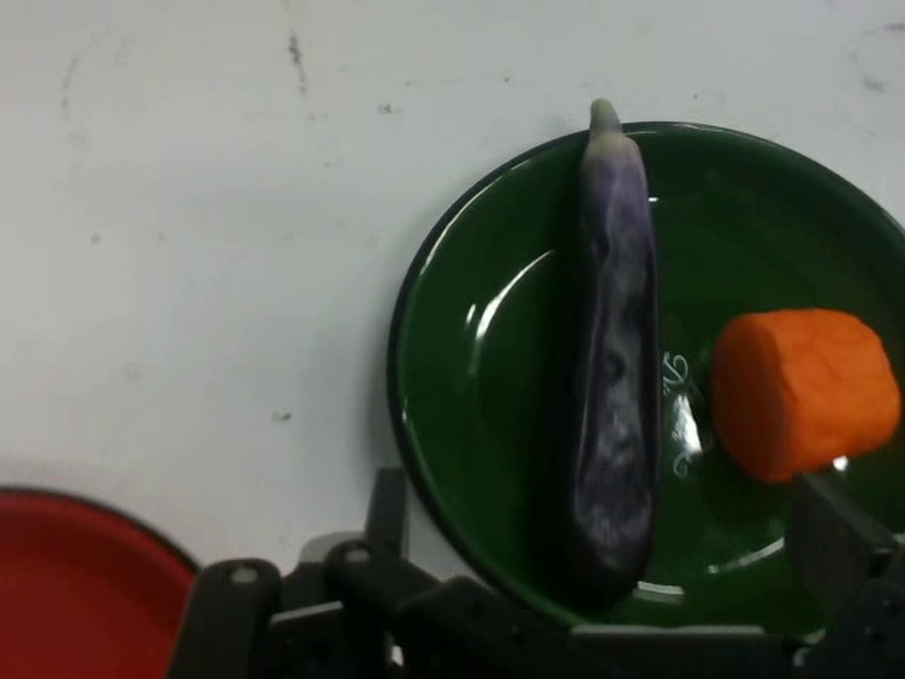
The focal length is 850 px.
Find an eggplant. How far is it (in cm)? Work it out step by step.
Position in the image: (615, 368)
Edge pixels: (607, 600), (626, 136)
Span in the image = √((626 - 607)² + (600 - 136)²) = 464 px
Physical span ≈ 18.0 cm
Distance from the camera = focal length · physical span / span in the image = 850 · 18.0 / 464 = 33.0 cm
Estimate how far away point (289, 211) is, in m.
0.391
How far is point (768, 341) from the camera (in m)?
0.319
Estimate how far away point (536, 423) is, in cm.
34.6
